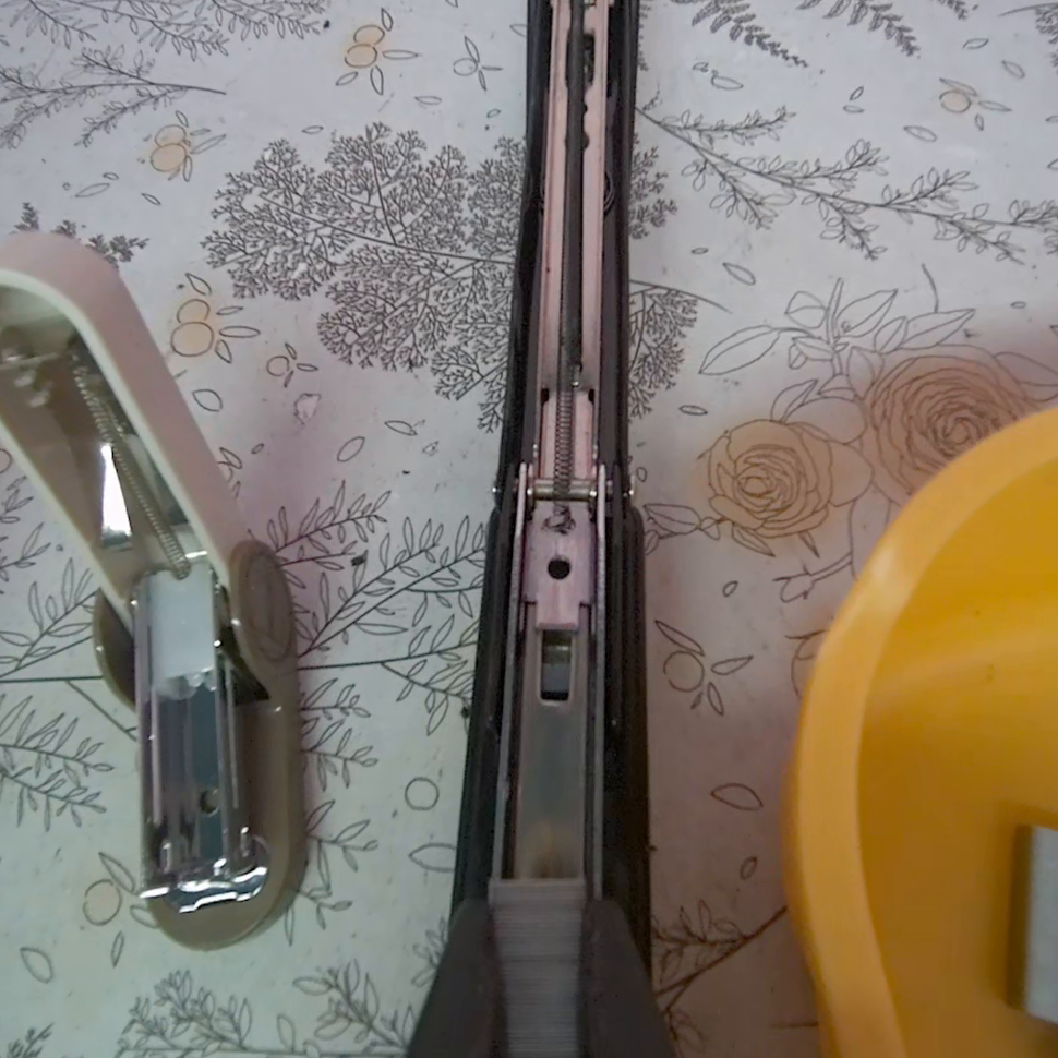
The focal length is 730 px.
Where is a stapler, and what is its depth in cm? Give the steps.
Location: (49, 353)
Opposite edges: (25, 232), (279, 911)
Apparent span = sqrt((279 - 25)^2 + (911 - 232)^2) = 725 px
Physical span: about 10.8 cm
Distance from the camera = focal length * physical span / apparent span = 730 * 10.8 / 725 = 10.9 cm
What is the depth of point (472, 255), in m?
0.184
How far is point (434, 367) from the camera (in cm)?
17.3
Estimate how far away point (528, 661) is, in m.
0.120
